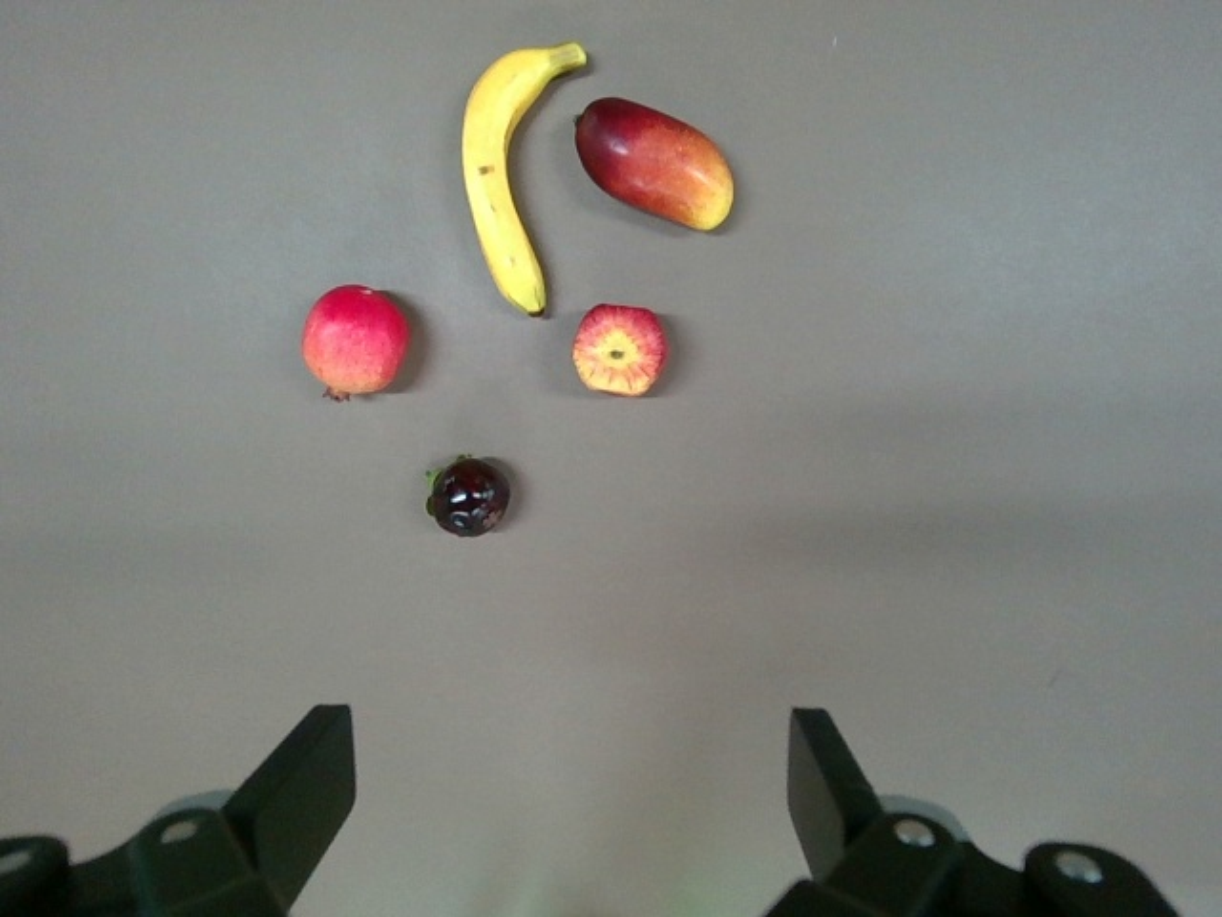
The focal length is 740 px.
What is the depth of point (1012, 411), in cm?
56.8
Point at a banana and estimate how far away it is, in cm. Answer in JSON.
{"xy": [516, 81], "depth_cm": 51.7}
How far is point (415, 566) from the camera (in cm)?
62.0
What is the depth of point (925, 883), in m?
0.094
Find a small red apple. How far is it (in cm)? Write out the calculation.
Location: (621, 348)
Edges: (573, 349), (667, 349)
Size in pixels = 667 − 573 = 94 px
True size ≈ 6.6 cm
Distance from the camera = focal length × true size ÷ size in pixels = 740 × 6.6 ÷ 94 = 52.0 cm
